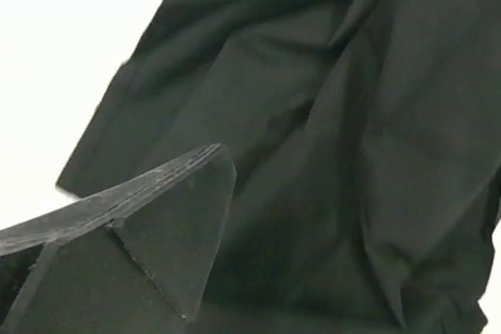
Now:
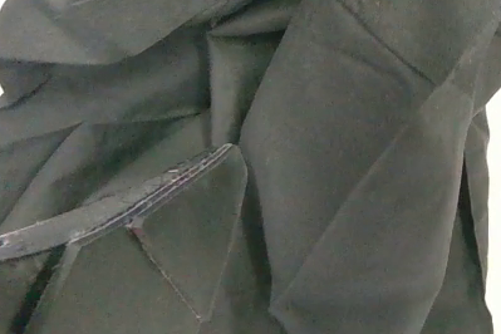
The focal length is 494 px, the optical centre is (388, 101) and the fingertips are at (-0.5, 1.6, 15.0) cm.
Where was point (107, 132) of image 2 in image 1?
[259, 4]
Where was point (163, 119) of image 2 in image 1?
out of view
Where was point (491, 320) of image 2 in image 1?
[493, 254]
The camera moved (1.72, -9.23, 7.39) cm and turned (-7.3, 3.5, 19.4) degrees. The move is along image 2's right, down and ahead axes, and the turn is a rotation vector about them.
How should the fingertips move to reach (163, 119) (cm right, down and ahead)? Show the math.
In image 1: out of view, so can't triangulate
Depth by eye ~ 24.5 cm
Right of the camera = (x - centre x) * depth / focal length = (163 - 388) * 24.5 / 494 = -11.2 cm
Down from the camera = (y - centre y) * depth / focal length = (119 - 101) * 24.5 / 494 = 0.9 cm
From the fingertips = (right, down, depth) - fingertips = (-11.2, 0.9, 24.5) - (-0.5, 1.6, 15.0) = (-10.7, -0.7, 9.5) cm
Between the fingers? no
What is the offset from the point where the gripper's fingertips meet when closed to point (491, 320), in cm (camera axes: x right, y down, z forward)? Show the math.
In image 1: (493, 254)
Lens distortion: small
With the camera's turn undone = (493, 254) rotated by (7.3, -3.5, -19.4) degrees = (493, 150)
Disparity in y = 150 - 320 = -170 px
Pixels from centre = 150 - 101 = 49 px
Depth = (focal length * move down - pixels from centre * move ahead) / disparity = (494 * (-9.23) - 49 * 7.39) / (-170) = (-4559.62 - 362.11) / (-170) = -4921.73 / (-170) = 29.0 cm
Right of the camera ~ 6.1 cm
Down from the camera ~ 13.0 cm
From the fingertips = (right, down, depth) - fingertips = (6.1, 13.0, 29.0) - (-0.5, 1.6, 15.0) = (6.6, 11.4, 14.0) cm
Between the fingers? no
